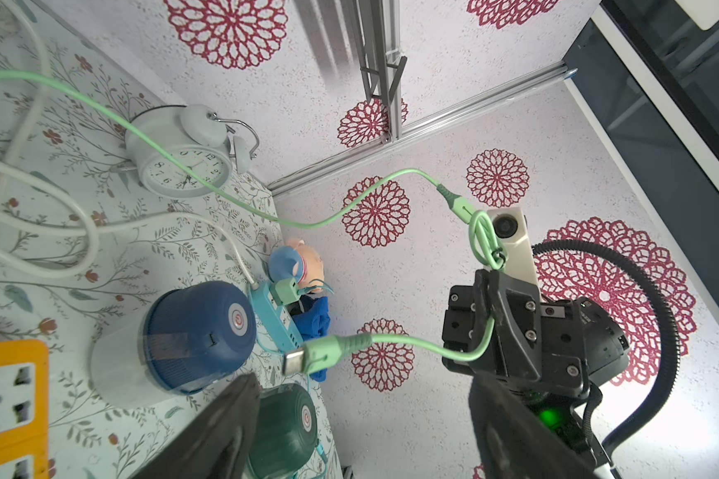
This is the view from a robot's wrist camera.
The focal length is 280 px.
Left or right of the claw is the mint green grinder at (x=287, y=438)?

left

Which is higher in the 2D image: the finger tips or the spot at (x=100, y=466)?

the finger tips

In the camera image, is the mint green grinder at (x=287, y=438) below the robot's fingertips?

yes

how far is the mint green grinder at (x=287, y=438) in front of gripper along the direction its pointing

106 mm

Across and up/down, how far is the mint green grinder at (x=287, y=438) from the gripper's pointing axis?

88 mm to the left; 231 mm down

